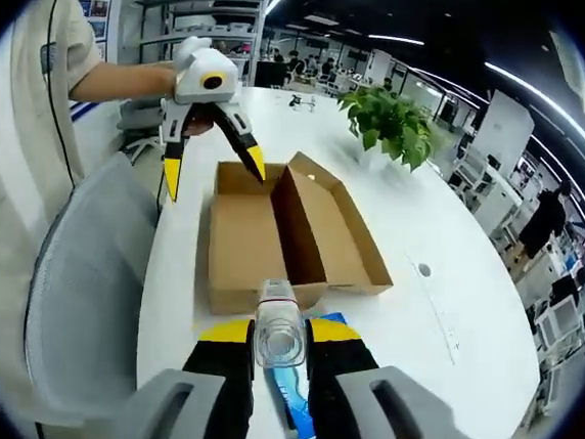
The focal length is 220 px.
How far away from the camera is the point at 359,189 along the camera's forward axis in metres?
0.631

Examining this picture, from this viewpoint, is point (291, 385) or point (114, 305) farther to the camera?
point (114, 305)

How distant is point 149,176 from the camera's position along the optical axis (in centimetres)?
165.0

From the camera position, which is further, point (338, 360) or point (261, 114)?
point (261, 114)

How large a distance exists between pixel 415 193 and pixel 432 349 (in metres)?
0.571

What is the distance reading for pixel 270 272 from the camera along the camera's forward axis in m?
0.367

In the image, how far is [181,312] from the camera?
11.01 inches

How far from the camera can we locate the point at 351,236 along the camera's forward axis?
458mm

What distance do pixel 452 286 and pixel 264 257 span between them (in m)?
0.486

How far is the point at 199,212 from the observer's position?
1.430ft

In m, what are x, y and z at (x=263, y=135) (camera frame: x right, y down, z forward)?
(-0.108, -0.320, 0.772)

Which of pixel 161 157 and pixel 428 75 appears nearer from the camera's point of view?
pixel 161 157

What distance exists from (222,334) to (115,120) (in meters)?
2.551

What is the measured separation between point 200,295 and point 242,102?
1.104m

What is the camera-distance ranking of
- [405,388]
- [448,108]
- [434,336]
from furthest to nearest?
[448,108]
[434,336]
[405,388]

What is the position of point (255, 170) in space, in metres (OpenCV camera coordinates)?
(-0.049, -0.066, 0.279)

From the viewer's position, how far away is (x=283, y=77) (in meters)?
2.451

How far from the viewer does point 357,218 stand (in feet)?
1.526

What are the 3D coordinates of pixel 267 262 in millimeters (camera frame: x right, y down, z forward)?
(-45, 77, 382)

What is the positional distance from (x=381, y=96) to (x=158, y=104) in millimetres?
2040

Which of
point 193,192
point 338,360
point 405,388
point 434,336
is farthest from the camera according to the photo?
point 193,192

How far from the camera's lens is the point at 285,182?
1.502 ft

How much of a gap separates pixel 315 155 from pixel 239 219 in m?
0.417
